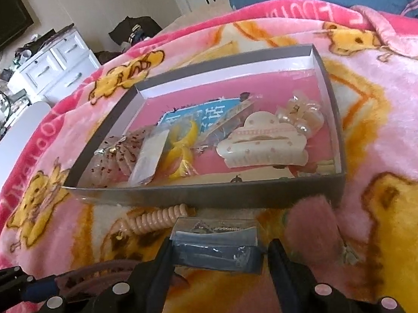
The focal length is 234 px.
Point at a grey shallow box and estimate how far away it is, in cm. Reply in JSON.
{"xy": [208, 197], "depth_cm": 17.8}
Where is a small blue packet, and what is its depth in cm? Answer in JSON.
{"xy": [216, 244], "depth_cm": 10.2}
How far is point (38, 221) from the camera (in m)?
0.274
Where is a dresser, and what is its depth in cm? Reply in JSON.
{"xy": [53, 62], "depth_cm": 100.1}
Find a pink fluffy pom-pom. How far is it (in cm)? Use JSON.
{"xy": [313, 231], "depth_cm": 13.2}
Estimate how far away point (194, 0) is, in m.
2.446
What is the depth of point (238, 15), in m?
0.447
